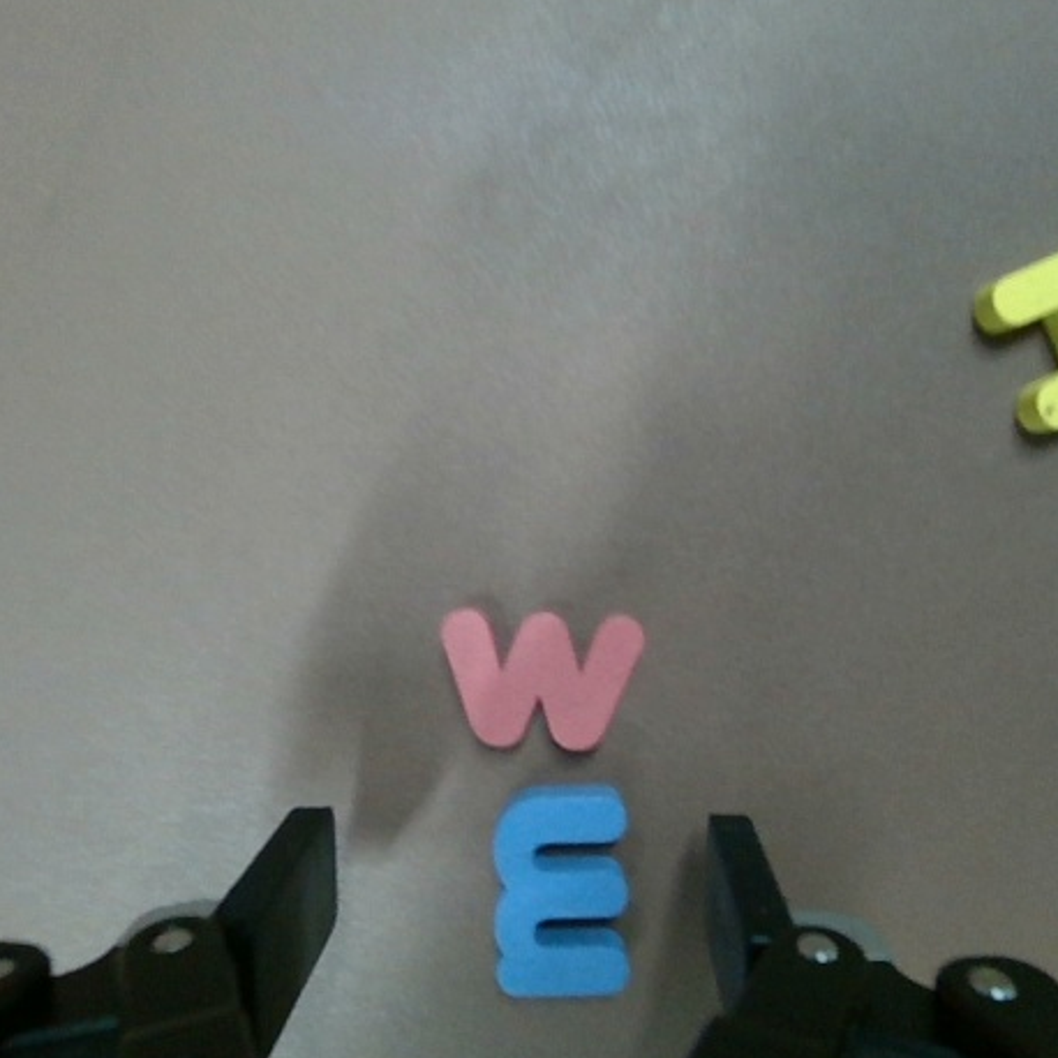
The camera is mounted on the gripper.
Let's figure out how wide the small blue foam letter at (562, 892) is. Report lengths in centimeters. Answer in JSON.
Answer: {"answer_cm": 2.3}
At what distance from the camera does the pink w-shaped letter at (544, 677) appear? Report lengths in centimeters. Answer in JSON.
Answer: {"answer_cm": 15.9}
How long is the small blue foam letter at (562, 892), measured along its longest visible side? Report lengths in centimeters. Answer in JSON.
Answer: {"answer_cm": 3.8}
